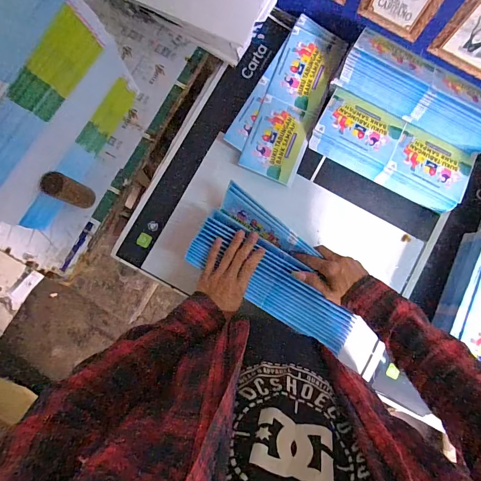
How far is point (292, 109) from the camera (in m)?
0.66
